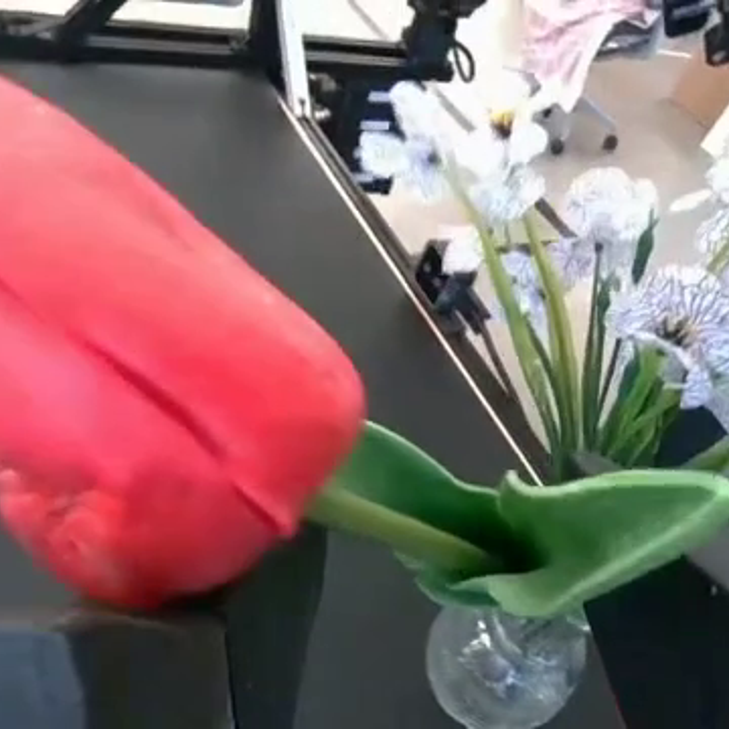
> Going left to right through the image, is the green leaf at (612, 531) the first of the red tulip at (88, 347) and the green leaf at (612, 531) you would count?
no
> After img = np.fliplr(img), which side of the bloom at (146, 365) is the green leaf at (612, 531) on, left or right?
left
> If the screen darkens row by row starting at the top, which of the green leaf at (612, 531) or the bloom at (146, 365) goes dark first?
the bloom
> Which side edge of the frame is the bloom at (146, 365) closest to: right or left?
left
